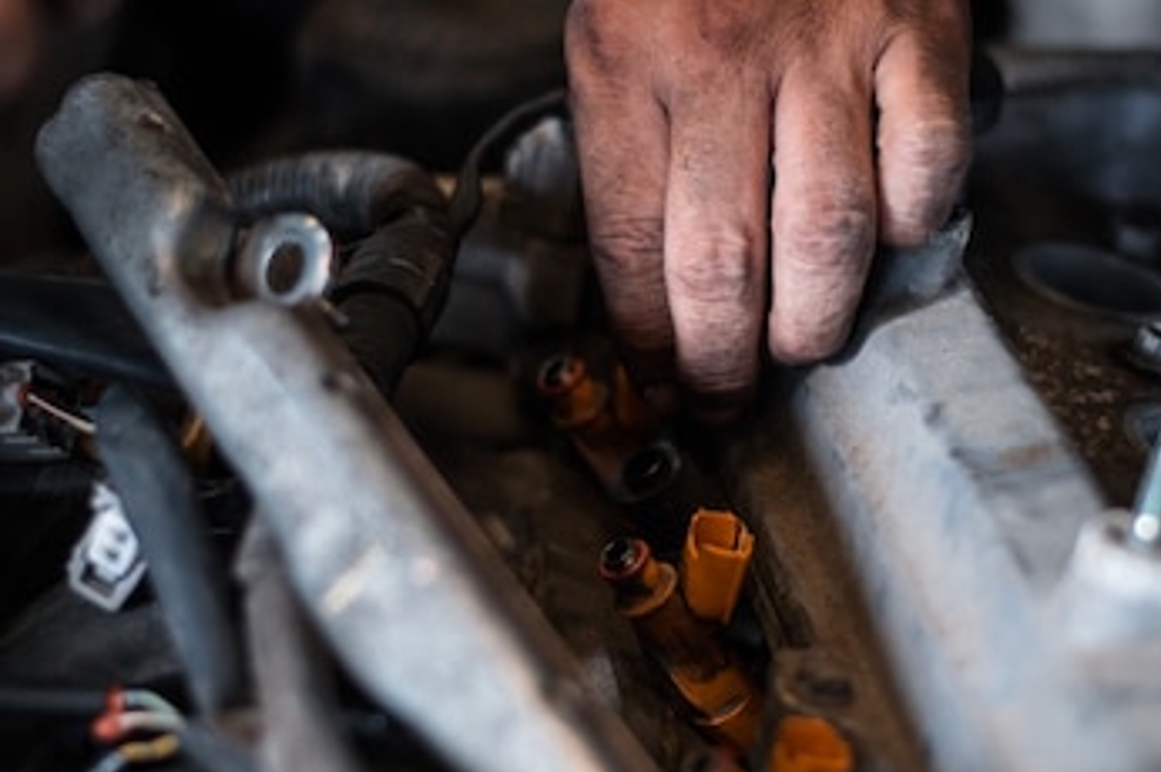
A gripper closing on the injector connector at column 682, row 642 needs an opening of about 1.8 centimeters.
Looking at the metal pipe at column 360, row 511 and the injector connector at column 682, row 642, what sits nearer the lens is the metal pipe.
The picture puts the black rubber hose at column 172, row 542 at a depth of 68.8 centimeters.
